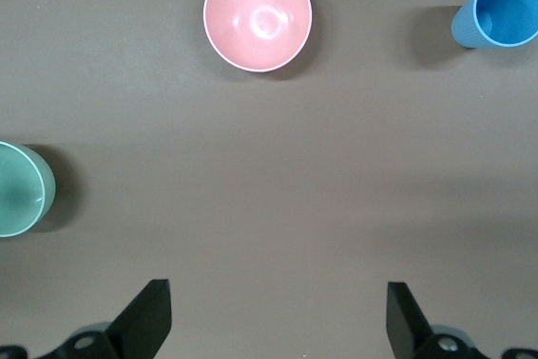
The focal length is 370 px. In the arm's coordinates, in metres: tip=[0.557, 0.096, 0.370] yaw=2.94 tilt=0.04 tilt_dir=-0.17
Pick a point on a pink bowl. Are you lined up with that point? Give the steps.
Pink bowl: at (258, 15)
Where the gripper would land: (308, 166)
Offset right in the image ≈ -0.064 m
Offset up in the image ≈ 0.207 m
Image right, in the arm's axes = (cos(yaw), sin(yaw)) = (cos(2.94), sin(2.94)) = (-0.980, 0.200)
Image up, in the arm's axes = (-sin(yaw), cos(yaw)) = (-0.200, -0.980)
Move = offset right × image right + offset up × image up = -0.064 × (-0.980, 0.200) + 0.207 × (-0.200, -0.980) = (0.021, -0.216) m
Target = tip + move = (0.557, 0.096) + (0.021, -0.216) = (0.578, -0.120) m
Distance to move = √(0.021² + (-0.216)²) = 0.217 m
Lined up (within 0.02 m)? 0.217 ≥ 0.02, so no
